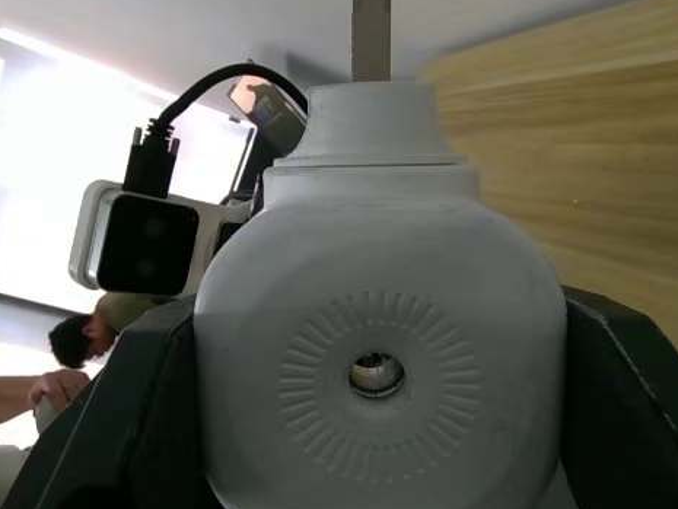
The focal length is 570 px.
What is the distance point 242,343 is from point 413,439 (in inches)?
1.16

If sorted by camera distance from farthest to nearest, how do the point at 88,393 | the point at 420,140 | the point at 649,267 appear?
the point at 649,267
the point at 420,140
the point at 88,393

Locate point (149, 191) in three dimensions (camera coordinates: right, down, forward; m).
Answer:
(-0.080, -0.026, 0.237)

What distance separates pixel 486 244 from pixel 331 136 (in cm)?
2.9

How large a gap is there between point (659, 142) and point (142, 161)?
12.49 inches

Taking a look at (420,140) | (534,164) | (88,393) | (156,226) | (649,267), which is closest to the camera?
(88,393)

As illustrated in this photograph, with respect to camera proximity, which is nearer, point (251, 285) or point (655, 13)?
point (251, 285)

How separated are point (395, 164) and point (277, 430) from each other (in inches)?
1.73

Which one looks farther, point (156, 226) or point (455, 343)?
point (156, 226)

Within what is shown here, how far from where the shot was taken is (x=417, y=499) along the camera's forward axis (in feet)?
0.288

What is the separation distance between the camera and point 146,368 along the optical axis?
0.235ft

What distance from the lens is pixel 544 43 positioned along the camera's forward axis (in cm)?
52.0

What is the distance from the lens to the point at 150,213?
0.230 metres

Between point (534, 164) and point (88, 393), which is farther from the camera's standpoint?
point (534, 164)

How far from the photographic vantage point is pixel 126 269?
0.226 metres

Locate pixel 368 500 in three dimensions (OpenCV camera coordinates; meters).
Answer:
(0.004, 0.038, 0.088)

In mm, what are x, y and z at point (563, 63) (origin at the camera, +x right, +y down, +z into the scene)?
(191, -163, 486)

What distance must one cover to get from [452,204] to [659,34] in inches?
15.72

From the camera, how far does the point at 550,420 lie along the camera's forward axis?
85mm

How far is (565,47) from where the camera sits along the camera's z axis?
490mm

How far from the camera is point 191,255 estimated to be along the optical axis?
241mm

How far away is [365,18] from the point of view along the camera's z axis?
3.90 inches

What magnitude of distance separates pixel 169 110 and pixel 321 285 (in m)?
0.192
